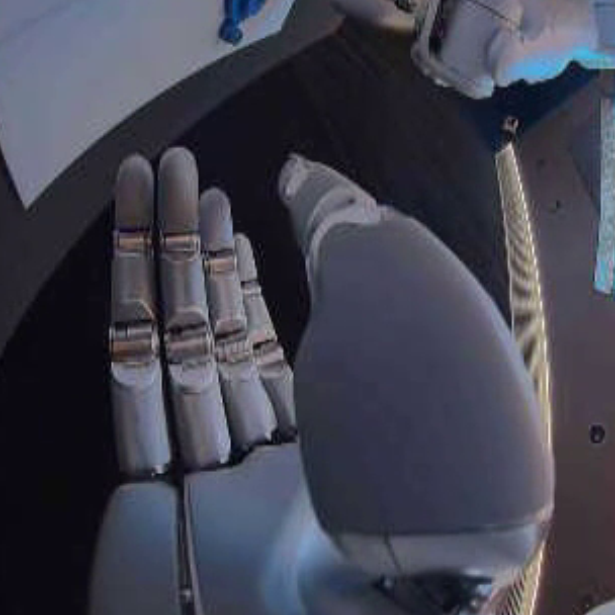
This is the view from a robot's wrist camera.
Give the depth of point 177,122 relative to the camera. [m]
The depth is 0.295 m.
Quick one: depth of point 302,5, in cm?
I'd say 34.2 cm.
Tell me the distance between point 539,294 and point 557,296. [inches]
Best guess: 5.1 in.
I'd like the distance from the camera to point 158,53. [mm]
Around 170 mm.
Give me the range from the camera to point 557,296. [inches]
Approximately 46.9 in.
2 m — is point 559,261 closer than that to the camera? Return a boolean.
true
